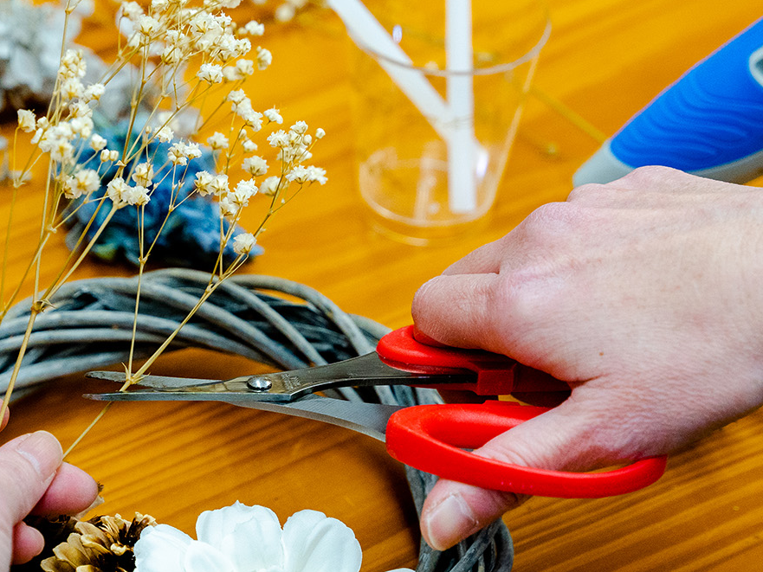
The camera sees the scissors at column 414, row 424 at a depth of 404 millimeters.
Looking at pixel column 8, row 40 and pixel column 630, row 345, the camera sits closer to pixel column 630, row 345.
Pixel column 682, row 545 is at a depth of 452 millimeters.
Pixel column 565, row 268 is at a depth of 400 millimeters.
